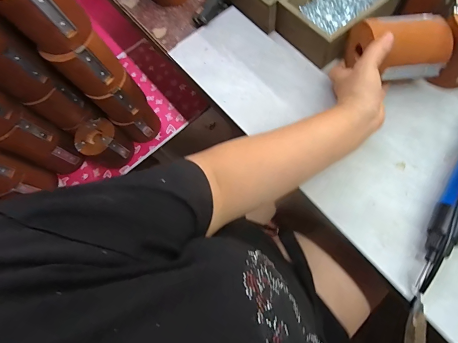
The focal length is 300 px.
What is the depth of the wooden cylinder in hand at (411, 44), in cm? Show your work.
Edges: (344, 52), (453, 44)
Actual span ≈ 13.3 cm
Apparent span = √((453 - 344)² + (52 - 44)²) = 109 px
Distance = focal length · actual span / apparent span = 300 · 13.3 / 109 = 36.6 cm
